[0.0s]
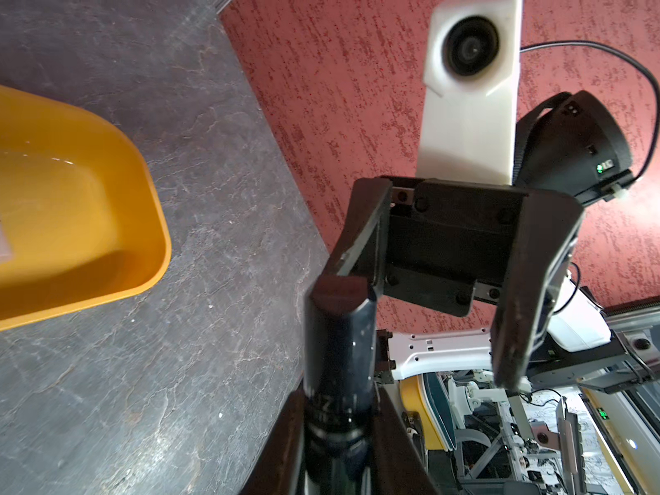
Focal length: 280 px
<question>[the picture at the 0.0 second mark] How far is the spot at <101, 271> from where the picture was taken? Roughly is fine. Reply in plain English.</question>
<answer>The depth of the spot at <101, 271> is 285 mm.</answer>
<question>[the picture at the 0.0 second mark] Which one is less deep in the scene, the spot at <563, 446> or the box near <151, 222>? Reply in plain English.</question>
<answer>In the comparison between the spot at <563, 446> and the box near <151, 222>, the closer to the camera is the box near <151, 222>.</answer>
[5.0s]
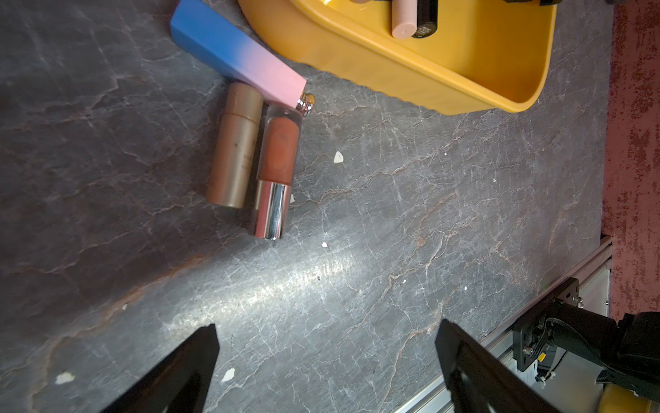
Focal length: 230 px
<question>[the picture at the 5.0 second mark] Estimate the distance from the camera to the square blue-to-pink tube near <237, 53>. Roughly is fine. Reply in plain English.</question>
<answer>The distance between the camera and the square blue-to-pink tube near <237, 53> comes out to 125 mm.</answer>
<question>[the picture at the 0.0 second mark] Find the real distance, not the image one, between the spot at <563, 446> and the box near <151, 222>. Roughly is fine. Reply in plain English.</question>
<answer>The spot at <563, 446> and the box near <151, 222> sit about 815 mm from each other.</answer>
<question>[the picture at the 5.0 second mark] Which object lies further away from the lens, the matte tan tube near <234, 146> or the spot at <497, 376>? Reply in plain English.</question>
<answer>Seen from the camera, of the matte tan tube near <234, 146> and the spot at <497, 376> the further one is the matte tan tube near <234, 146>.</answer>
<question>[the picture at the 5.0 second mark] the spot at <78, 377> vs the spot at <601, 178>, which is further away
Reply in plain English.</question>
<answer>Of the spot at <78, 377> and the spot at <601, 178>, the more remote from the camera is the spot at <601, 178>.</answer>
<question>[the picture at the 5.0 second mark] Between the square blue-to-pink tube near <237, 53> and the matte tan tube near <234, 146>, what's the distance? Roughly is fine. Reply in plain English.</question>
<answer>The segment joining the square blue-to-pink tube near <237, 53> and the matte tan tube near <234, 146> has a length of 46 mm.</answer>
